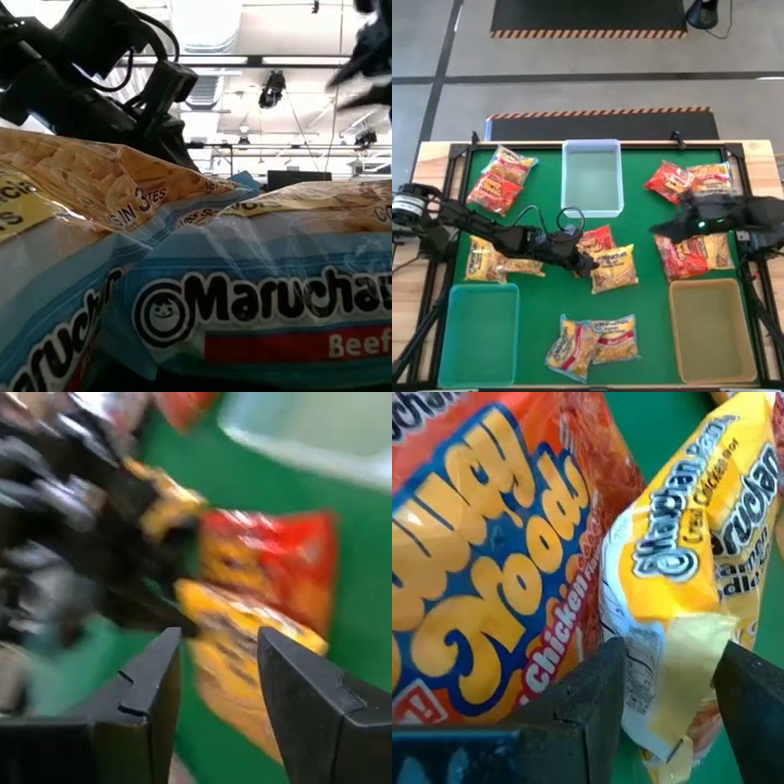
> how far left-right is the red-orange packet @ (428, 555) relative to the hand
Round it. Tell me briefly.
Probably 0.05 m to the left.
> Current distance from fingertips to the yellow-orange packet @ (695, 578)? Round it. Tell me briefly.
0.03 m in a straight line.
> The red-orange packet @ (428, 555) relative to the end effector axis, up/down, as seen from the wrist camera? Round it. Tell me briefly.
Target offset 0.04 m up.
